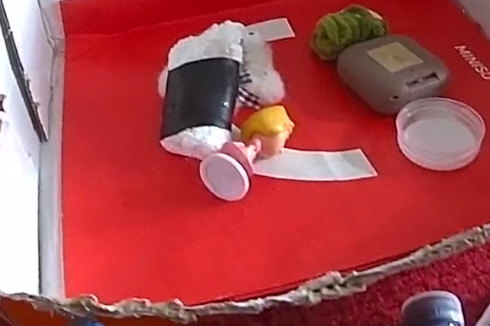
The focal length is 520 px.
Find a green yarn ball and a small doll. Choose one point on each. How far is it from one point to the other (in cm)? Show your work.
Green yarn ball: pixel (348, 28), depth: about 26.6 cm
Small doll: pixel (251, 151), depth: about 20.7 cm
Difference in the image plane: about 8.0 cm
Depth difference = 26.6 - 20.7 = 5.9 cm
Total distance = sqrt(difference in the image plane^2 + depth difference^2) = sqrt(8.0^2 + 5.9^2) = 9.9 cm
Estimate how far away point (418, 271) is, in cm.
19.6
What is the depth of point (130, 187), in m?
0.208
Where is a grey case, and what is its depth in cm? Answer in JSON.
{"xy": [392, 74], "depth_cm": 24.7}
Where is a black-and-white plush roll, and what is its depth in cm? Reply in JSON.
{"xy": [204, 96], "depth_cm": 21.6}
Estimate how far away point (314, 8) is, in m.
0.315
